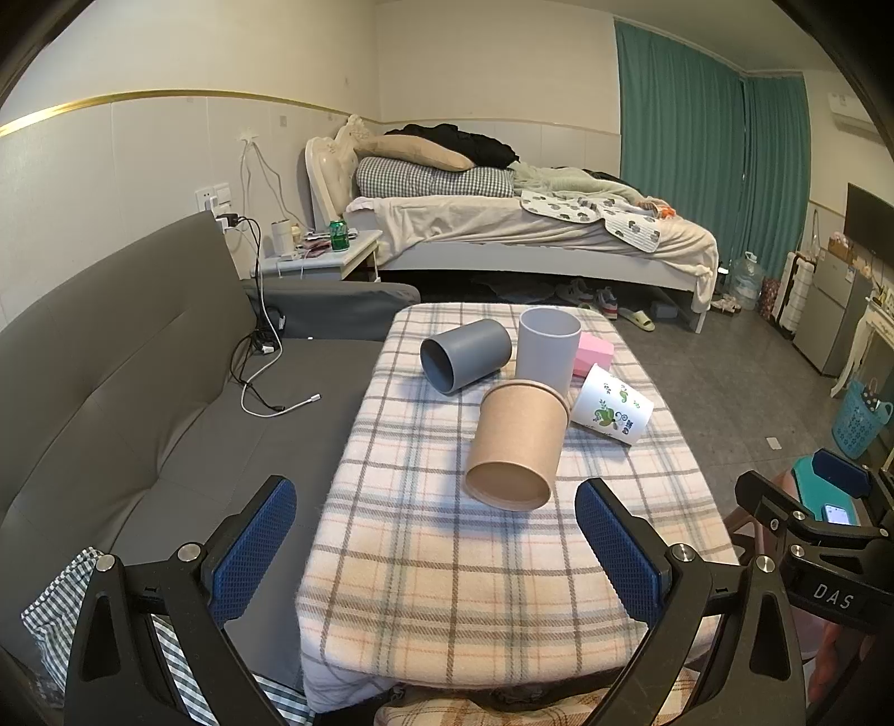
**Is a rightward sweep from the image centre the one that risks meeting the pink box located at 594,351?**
Yes.

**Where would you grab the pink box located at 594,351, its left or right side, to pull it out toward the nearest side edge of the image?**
Right.

